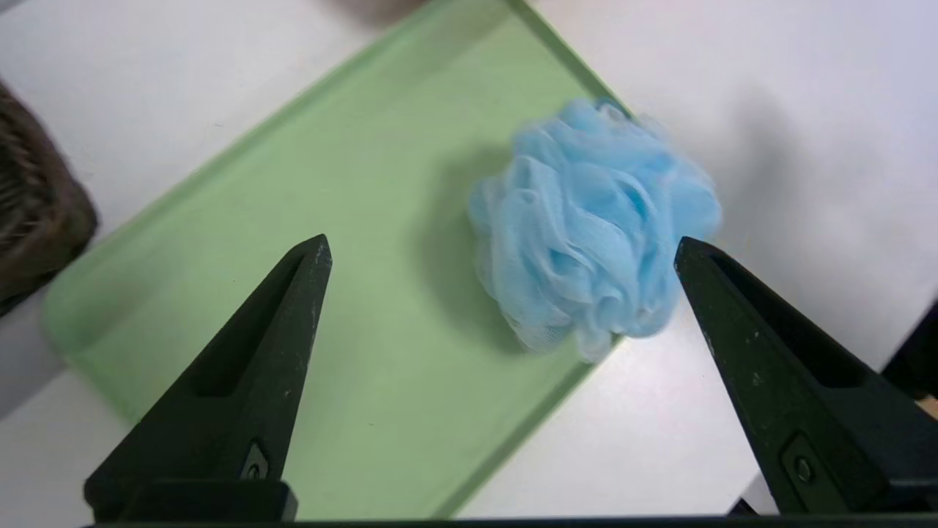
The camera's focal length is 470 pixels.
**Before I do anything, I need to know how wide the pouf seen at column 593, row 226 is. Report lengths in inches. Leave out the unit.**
4.7

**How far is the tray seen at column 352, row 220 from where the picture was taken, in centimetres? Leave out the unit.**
31.8

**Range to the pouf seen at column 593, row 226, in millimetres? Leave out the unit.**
228

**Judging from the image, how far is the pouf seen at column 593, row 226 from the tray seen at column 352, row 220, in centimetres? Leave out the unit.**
16.6

